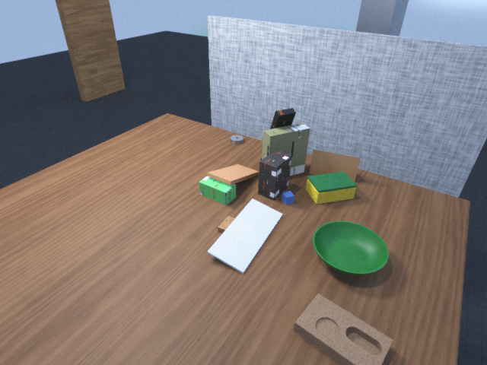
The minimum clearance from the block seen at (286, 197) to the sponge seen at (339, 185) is 0.046 m.
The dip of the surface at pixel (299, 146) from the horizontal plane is 90 deg.
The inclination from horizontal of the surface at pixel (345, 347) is 0 deg.
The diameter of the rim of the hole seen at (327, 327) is 0.033 m.
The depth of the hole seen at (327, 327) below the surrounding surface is 0.004 m.
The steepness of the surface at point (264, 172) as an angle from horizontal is 90 deg.
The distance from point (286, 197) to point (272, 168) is 0.073 m.
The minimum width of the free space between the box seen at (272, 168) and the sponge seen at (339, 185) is 0.042 m.
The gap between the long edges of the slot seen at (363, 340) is 0.023 m.
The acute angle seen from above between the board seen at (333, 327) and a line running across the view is 40 deg.
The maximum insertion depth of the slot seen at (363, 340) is 0.012 m.
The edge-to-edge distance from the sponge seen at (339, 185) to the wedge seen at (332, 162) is 0.021 m.
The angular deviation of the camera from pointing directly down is 56 deg.
